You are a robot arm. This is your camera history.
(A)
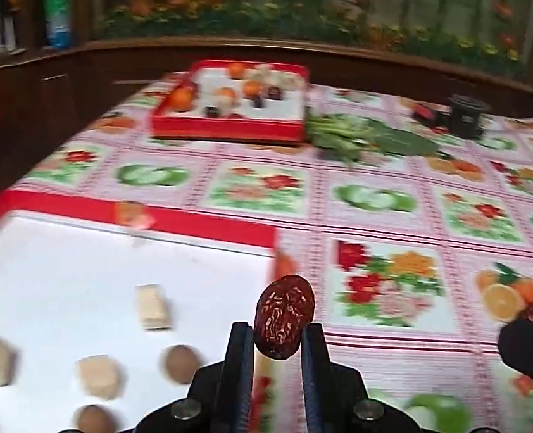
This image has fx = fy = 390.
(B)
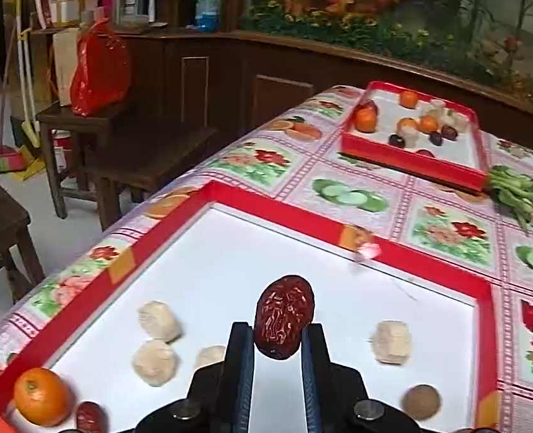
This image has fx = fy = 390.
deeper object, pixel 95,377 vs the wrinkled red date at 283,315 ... Pixel 95,377.
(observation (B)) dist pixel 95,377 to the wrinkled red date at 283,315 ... 12 cm.
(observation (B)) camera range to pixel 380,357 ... 20 cm.
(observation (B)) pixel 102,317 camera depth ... 21 cm.
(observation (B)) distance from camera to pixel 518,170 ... 48 cm.
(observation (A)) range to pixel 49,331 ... 19 cm.
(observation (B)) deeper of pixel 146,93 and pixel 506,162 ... Pixel 146,93.
